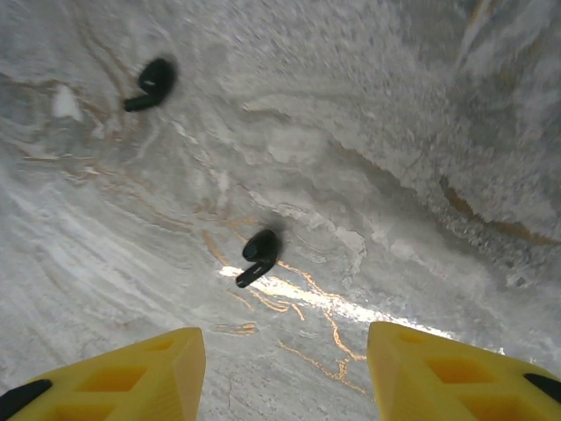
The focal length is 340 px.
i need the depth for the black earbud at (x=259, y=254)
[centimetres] 13.6 cm.
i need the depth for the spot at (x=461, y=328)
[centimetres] 12.3 cm.
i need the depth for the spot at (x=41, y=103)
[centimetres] 19.0 cm.
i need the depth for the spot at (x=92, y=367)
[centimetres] 7.0 cm.
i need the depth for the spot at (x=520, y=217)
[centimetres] 10.9 cm.
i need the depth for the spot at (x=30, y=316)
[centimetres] 24.0 cm.
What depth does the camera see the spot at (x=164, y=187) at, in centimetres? 16.6 cm.
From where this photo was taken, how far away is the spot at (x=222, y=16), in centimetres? 13.6 cm.
